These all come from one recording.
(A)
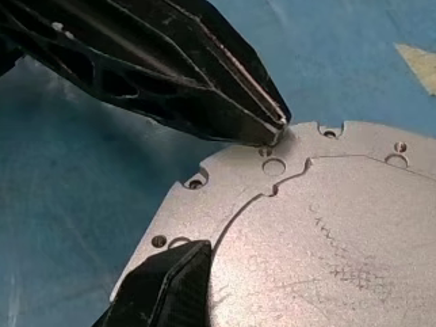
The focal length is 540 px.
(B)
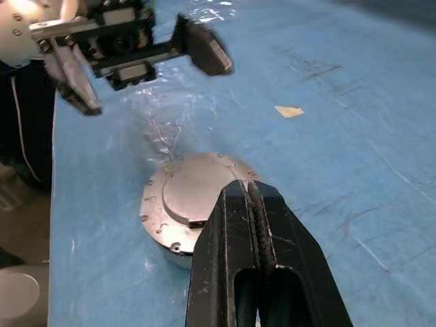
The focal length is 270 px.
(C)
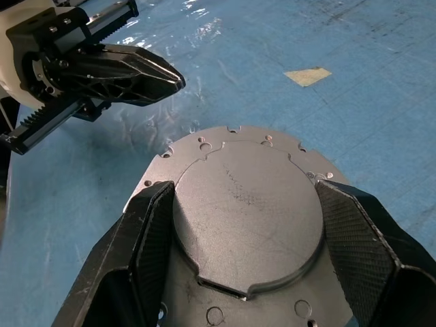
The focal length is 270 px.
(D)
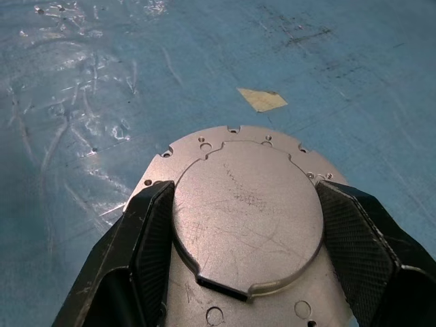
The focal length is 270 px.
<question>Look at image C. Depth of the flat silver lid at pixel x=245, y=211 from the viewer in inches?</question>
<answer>3.6 in</answer>
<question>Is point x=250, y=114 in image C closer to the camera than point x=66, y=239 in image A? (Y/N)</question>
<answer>N</answer>
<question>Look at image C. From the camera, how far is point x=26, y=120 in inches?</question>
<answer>6.0 in</answer>
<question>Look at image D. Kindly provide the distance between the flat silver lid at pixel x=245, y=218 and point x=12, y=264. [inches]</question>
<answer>4.1 in</answer>
